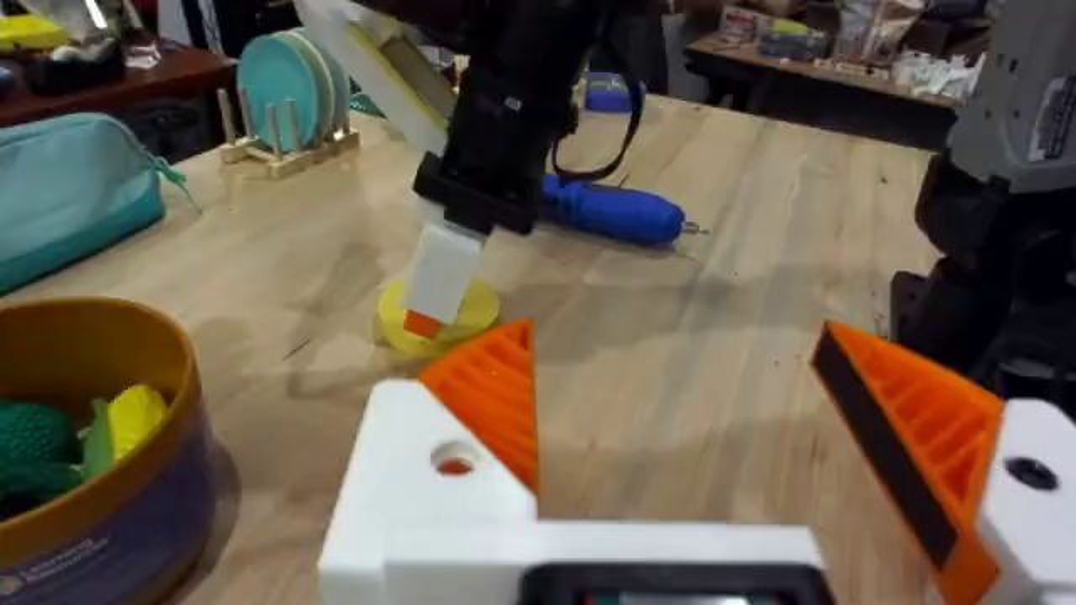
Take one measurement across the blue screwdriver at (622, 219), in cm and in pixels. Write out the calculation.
Physical span ~ 4.5 cm
Endpoints: (619, 238), (629, 189)
Span in pixels = sqrt((629 - 619)**2 + (238 - 189)**2) = 50 px
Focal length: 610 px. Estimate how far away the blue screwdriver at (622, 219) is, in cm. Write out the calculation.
Depth = focal length * physical span / span in pixels = 610 * 4.5 / 50 = 54.9 cm
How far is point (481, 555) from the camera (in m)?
0.10
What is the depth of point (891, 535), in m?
0.33
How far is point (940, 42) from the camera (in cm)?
162.9
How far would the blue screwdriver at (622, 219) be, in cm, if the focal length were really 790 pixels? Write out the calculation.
Depth = focal length * physical span / span in pixels = 790 * 4.5 / 50 = 71.1 cm
